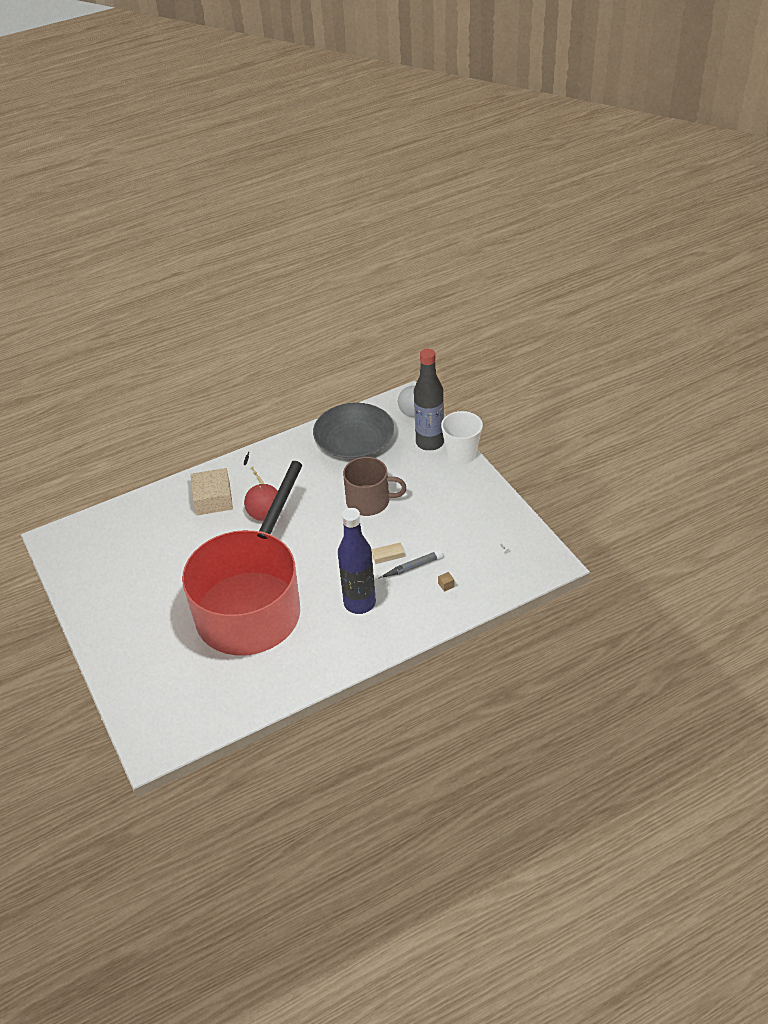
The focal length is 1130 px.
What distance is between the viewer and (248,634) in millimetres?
1960

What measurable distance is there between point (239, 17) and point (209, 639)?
4485mm

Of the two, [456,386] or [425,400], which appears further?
[456,386]

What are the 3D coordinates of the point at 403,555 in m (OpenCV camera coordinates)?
(0.037, 0.082, 2.142)

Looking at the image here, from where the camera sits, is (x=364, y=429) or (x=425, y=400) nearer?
(x=425, y=400)

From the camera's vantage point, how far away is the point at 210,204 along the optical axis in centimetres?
451.1

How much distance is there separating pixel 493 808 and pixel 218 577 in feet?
3.048

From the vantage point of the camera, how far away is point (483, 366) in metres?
3.716

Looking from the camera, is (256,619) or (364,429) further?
(364,429)

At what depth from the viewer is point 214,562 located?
81.99 inches

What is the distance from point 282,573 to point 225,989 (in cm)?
91.7

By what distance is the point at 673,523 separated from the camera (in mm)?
3188

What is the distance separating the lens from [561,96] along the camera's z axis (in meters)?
5.001

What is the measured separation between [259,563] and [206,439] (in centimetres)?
149.1

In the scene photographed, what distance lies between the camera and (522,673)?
9.370 ft

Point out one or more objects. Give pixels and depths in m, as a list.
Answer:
- bowl [353,430]: 2.399 m
- box [211,491]: 2.235 m

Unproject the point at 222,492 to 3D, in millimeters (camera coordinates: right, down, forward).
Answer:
(-319, -38, 2232)

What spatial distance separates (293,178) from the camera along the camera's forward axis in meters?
4.620
